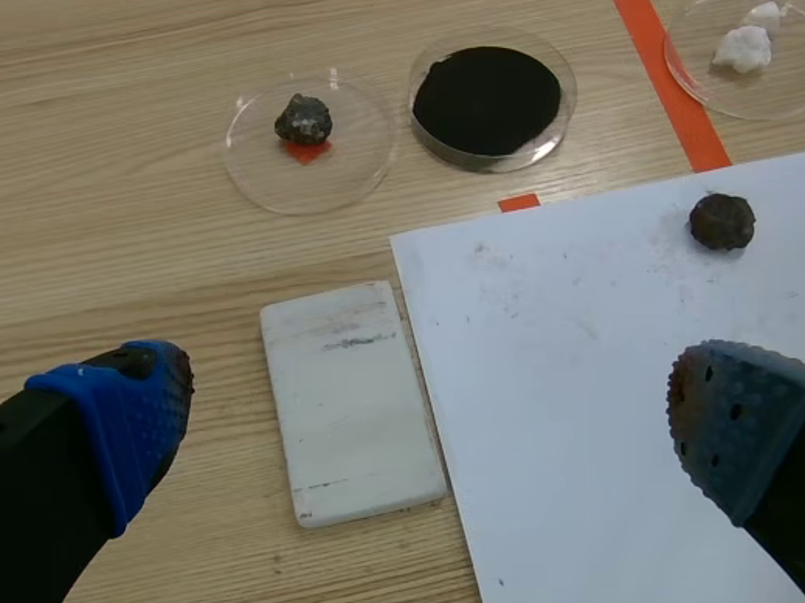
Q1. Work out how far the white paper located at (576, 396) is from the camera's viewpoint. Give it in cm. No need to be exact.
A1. 27 cm

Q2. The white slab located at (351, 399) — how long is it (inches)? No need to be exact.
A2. 4 in

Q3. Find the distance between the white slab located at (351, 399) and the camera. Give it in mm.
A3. 263 mm

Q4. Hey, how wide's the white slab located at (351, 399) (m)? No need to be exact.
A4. 0.06 m

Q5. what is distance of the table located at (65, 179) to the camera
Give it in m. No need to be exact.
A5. 0.32 m

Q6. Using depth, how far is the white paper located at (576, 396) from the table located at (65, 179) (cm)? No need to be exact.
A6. 28 cm

